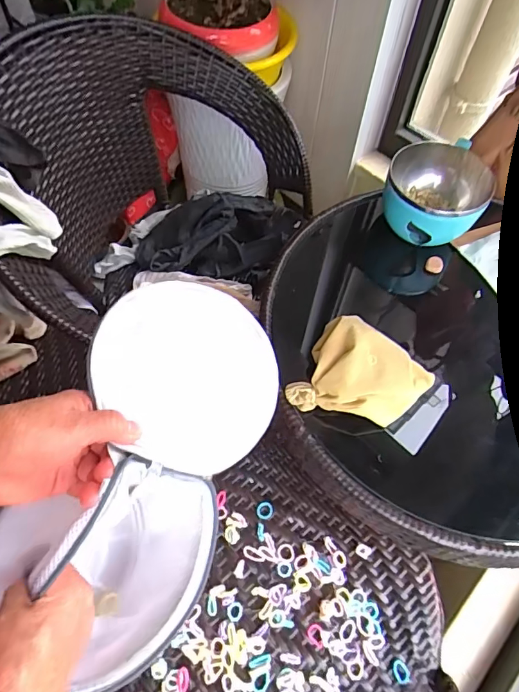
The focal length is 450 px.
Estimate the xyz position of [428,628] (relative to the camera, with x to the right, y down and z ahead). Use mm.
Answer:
(221, 369, 593)

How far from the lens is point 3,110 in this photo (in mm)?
634

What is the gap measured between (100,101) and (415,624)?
36.47 inches

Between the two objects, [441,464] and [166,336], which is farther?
[441,464]

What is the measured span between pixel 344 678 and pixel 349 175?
1108 millimetres

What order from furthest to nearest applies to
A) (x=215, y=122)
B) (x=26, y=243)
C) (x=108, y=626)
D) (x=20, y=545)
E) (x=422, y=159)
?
(x=215, y=122), (x=422, y=159), (x=26, y=243), (x=108, y=626), (x=20, y=545)

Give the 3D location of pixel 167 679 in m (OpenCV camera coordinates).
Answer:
(-0.114, 0.411, 0.561)

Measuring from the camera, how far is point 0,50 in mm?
613

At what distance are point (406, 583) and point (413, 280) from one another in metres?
0.461

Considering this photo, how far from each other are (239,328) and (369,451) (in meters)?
1.219

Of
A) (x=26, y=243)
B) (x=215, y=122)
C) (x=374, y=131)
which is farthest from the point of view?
(x=374, y=131)

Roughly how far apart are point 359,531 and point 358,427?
0.178m

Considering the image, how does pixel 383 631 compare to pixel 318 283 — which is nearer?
pixel 383 631

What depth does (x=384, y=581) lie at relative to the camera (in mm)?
622

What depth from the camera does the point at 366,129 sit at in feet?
3.831

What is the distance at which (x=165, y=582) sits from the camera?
425 mm

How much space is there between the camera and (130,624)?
0.415m

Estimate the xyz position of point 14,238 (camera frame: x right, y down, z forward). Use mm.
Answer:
(-297, -130, 551)

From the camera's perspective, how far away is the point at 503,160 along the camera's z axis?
71.3cm

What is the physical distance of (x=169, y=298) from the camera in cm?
39.9

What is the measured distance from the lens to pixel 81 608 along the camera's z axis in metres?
0.328

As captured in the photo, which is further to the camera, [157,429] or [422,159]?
[422,159]

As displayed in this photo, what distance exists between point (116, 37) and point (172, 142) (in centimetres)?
46.8
